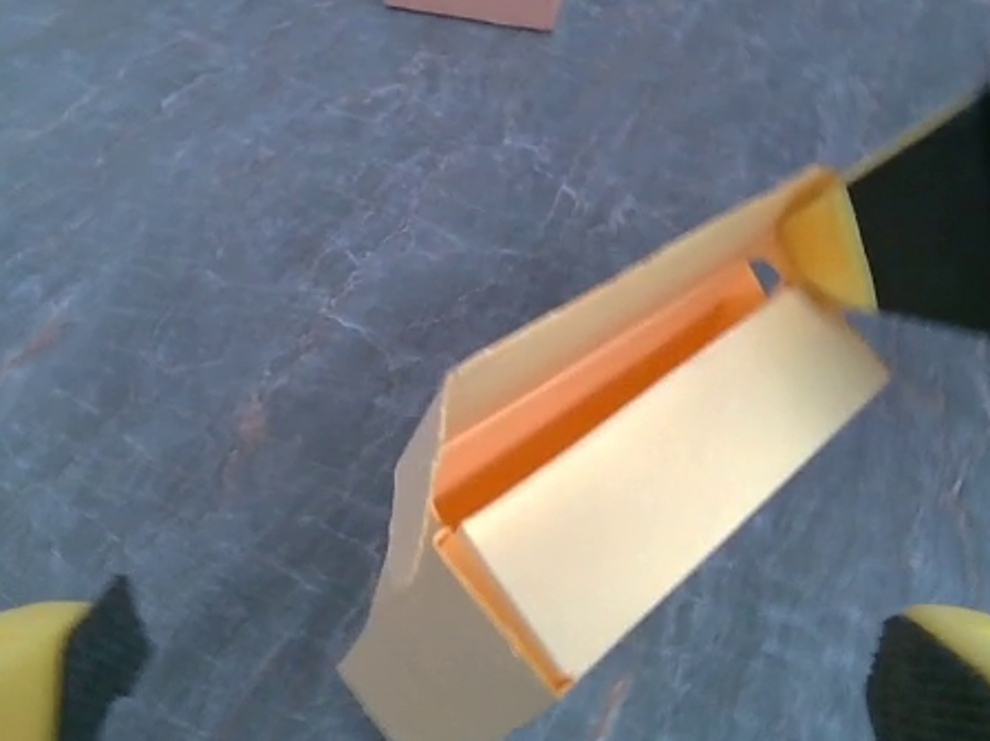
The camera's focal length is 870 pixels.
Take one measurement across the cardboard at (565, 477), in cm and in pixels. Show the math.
True span ≈ 17.9 cm
Edges: (349, 685), (822, 232)
Span in pixels = sqrt((822 - 349)^2 + (685 - 232)^2) = 655 px
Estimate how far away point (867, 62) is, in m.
0.530
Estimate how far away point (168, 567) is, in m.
0.303
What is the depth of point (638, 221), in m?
0.428
